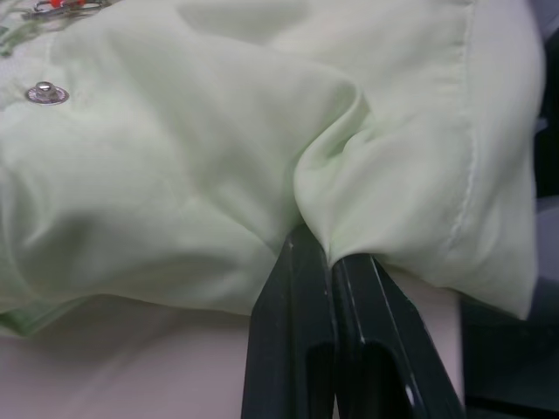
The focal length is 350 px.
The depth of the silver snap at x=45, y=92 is 0.099 m.
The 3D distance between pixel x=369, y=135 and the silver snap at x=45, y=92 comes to 0.093 m.
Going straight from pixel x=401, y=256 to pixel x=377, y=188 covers 0.017 m.
